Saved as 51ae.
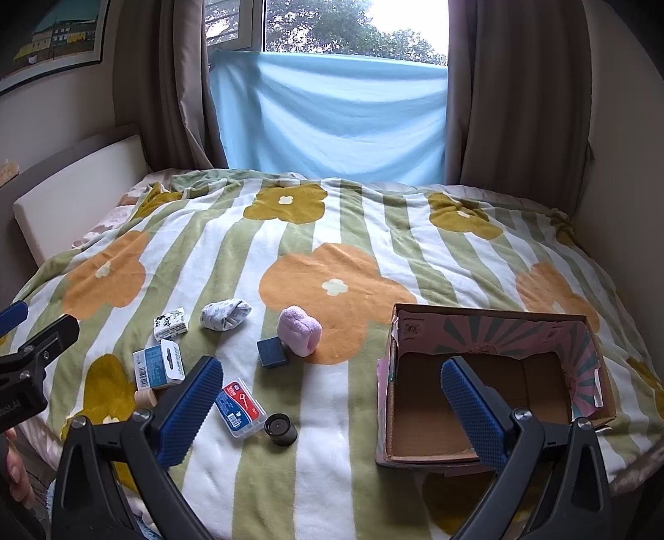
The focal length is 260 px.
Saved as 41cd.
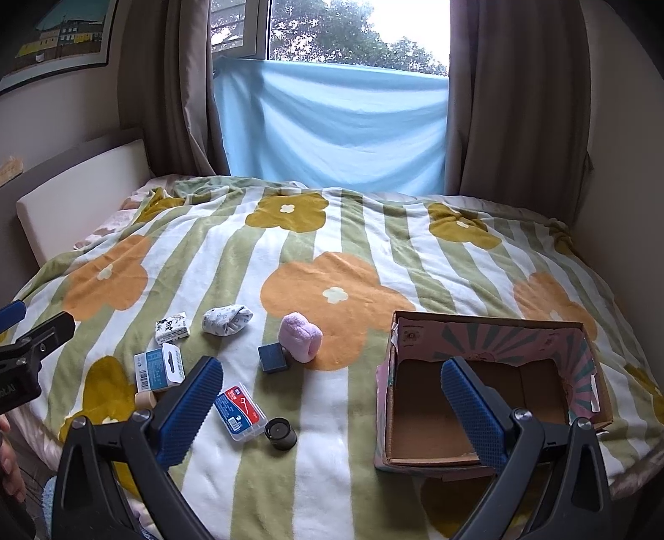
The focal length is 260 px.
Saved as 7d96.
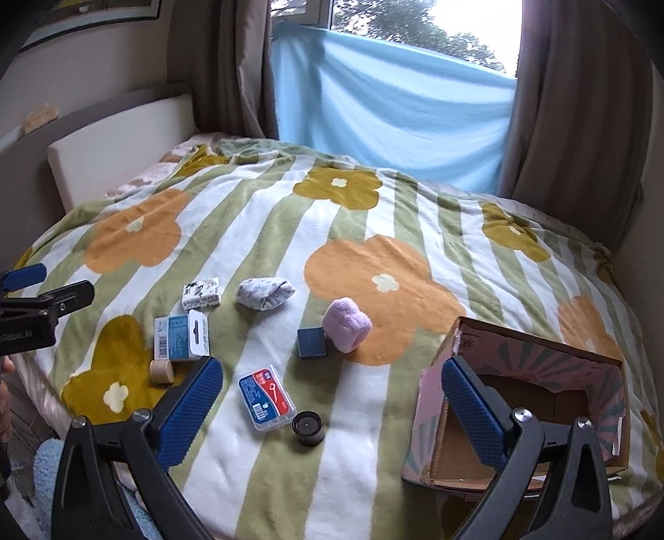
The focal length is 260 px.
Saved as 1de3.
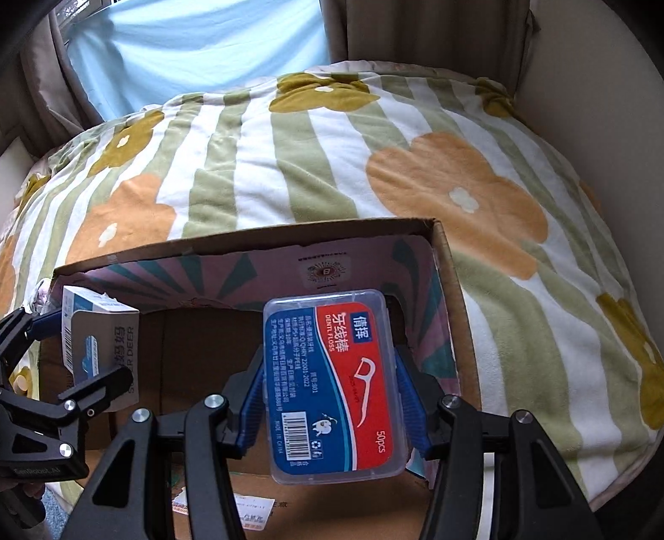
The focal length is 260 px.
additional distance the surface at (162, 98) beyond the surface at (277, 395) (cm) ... 66.2
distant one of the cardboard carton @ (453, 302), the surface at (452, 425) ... cardboard carton @ (453, 302)
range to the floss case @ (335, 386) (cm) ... 8.8
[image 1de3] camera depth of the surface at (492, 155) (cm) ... 36.1
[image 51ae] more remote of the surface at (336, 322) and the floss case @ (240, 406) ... surface at (336, 322)
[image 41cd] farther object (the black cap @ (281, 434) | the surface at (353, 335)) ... surface at (353, 335)
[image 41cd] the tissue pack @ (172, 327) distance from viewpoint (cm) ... 36.8
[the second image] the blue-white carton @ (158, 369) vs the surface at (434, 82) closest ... blue-white carton @ (158, 369)
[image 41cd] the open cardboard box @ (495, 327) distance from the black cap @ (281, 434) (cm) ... 29.9
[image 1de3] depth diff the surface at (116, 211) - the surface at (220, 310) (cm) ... 11.6
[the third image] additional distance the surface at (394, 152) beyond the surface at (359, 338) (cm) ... 76.1
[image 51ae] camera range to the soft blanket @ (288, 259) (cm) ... 53.5
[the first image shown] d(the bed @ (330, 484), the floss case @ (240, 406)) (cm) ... 15.1
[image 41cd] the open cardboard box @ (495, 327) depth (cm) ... 27.7
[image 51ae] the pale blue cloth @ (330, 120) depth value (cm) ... 103.5
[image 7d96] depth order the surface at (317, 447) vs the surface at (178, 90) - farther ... surface at (178, 90)
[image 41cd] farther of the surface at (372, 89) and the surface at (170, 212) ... surface at (372, 89)
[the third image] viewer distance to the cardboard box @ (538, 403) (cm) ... 24.5
